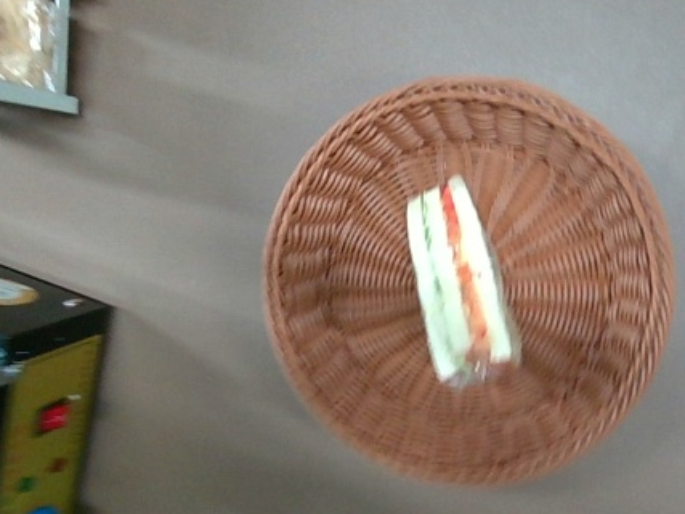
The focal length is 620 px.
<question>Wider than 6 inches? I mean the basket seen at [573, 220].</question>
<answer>yes</answer>
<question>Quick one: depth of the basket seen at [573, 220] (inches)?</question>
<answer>18.0</answer>
